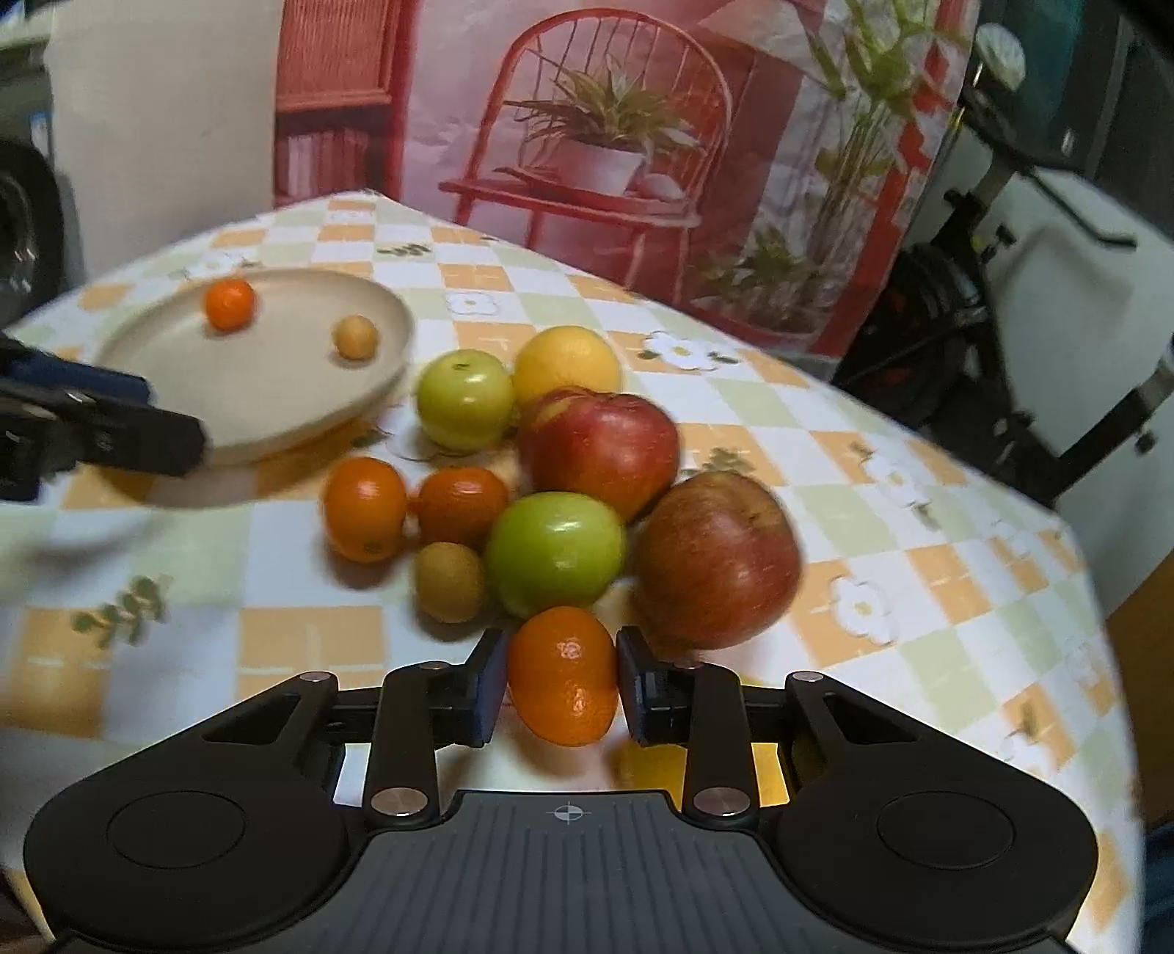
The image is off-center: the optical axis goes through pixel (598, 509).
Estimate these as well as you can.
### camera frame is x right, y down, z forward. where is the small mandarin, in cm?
(0.0, 4.3, 12.9)

